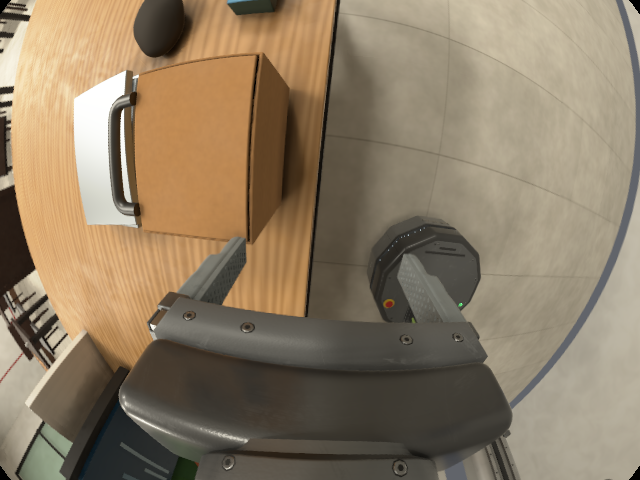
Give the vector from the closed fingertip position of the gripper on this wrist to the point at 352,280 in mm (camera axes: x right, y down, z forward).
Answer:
(166, 198, 1043)

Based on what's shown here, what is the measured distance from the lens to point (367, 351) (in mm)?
63

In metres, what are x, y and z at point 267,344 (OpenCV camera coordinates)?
(-0.015, 0.030, 0.062)

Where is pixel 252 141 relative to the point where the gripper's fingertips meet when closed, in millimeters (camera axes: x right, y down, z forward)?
(-48, -78, -21)

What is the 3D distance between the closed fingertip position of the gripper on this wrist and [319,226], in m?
0.932

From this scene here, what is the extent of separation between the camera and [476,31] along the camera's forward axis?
0.648 m

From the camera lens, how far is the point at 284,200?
11.06 inches

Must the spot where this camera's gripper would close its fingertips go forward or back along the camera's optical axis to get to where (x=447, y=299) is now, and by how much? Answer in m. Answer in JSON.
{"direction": "back", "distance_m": 0.053}

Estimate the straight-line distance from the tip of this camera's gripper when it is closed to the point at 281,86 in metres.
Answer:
0.162

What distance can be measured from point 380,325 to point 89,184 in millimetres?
390

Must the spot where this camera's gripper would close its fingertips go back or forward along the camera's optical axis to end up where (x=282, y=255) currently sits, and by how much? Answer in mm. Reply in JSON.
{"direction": "forward", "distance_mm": 148}

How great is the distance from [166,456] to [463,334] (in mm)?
1171

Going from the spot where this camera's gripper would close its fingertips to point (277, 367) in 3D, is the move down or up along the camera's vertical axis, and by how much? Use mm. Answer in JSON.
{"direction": "down", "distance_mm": 21}

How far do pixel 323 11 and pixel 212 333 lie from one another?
321 millimetres

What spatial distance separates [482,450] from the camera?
1.061 feet

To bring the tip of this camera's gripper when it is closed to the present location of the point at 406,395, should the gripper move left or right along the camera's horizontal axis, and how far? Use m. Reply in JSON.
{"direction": "right", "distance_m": 0.019}

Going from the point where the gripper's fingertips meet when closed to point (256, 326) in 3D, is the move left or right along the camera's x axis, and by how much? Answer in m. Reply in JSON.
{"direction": "left", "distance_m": 0.023}

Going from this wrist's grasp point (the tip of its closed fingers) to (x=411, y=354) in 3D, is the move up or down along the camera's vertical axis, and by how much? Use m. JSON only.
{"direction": "down", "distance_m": 0.022}

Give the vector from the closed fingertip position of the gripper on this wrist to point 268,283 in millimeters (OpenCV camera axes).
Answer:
(-77, 50, 167)

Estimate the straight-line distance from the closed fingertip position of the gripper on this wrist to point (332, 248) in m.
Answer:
0.974
